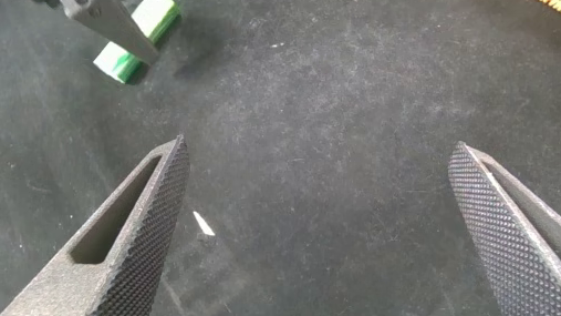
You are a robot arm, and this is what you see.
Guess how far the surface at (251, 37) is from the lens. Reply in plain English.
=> 29.5 centimeters from the camera.
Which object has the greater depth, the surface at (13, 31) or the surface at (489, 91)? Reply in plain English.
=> The farther one is the surface at (13, 31).
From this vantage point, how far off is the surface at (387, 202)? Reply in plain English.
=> Close to 22.2 centimeters.
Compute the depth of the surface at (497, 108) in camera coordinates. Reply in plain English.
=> I'd estimate 22.5 centimeters.
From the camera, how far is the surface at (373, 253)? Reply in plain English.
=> I'd estimate 21.4 centimeters.
